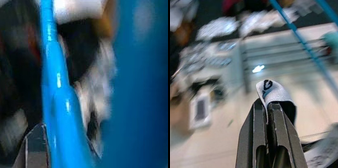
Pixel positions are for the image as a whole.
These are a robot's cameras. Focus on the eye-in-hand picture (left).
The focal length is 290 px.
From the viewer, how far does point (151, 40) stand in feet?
0.18

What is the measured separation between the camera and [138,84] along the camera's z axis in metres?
0.05

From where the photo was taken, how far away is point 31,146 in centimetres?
8.2

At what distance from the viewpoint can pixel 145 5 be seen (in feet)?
0.18

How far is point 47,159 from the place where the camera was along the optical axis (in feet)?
0.26

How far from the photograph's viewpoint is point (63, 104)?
7.9 cm

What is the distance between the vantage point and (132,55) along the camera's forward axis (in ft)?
0.18

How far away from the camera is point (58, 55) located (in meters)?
0.11

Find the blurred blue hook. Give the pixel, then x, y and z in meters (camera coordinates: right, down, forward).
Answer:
[57,92], at (-0.008, 0.003, 0.088)

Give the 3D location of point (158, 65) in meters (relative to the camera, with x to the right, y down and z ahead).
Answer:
(0.012, -0.003, 0.054)
